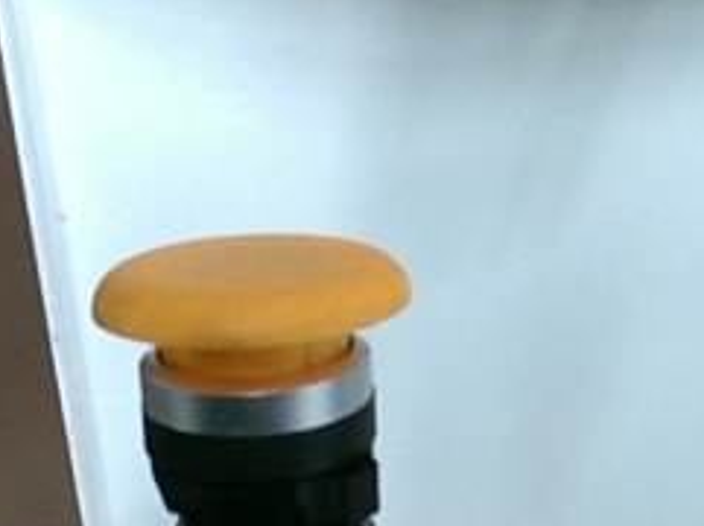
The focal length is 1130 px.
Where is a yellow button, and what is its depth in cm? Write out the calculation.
Pixel: (240, 311)
Edge pixels: (94, 316), (404, 305)
Size in the image = √((404 − 94)² + (316 − 305)²) = 310 px
Physical size ≈ 3.7 cm
Distance = focal length × physical size ÷ size in the image = 1130 × 3.7 ÷ 310 = 13.5 cm
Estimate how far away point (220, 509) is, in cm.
13.9
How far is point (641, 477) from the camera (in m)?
0.305
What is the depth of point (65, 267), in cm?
25.8
